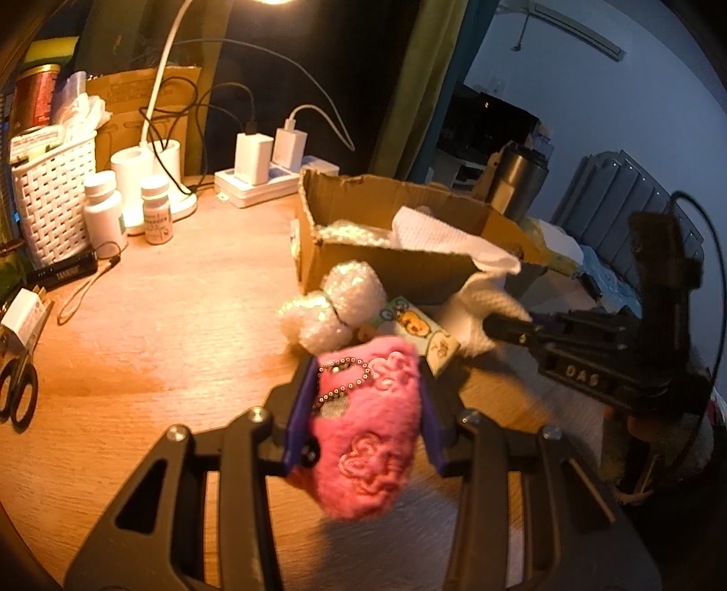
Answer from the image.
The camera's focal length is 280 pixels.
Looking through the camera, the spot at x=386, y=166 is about 91.6 centimeters away.
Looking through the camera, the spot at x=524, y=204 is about 39.6 centimeters away.
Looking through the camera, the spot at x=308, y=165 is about 39.3 centimeters away.
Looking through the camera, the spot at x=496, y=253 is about 20.0 centimeters away.
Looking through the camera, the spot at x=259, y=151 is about 27.1 centimeters away.
